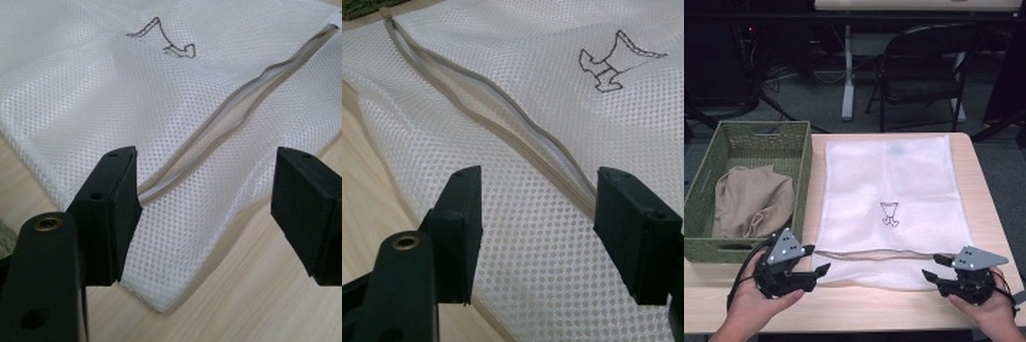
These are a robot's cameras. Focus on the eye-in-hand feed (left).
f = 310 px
The range from the camera to the surface at <59, 154> is 26.1 cm.
The camera is separated from the surface at <321, 249> by 7.8 cm.
The surface at <339, 281> has a depth from the camera of 8.0 cm.
Of the surface at <193, 268> and the surface at <223, 81>, the camera is farther from the surface at <223, 81>.
The scene depth at the surface at <71, 136> is 27.0 cm.
The z-distance from the camera to the surface at <291, 167> is 9.3 cm.
A straight line from the surface at <339, 281> to the surface at <321, 249> would be 1.1 cm long.
The actual distance between the surface at <193, 268> and the surface at <59, 154> is close to 14.5 cm.
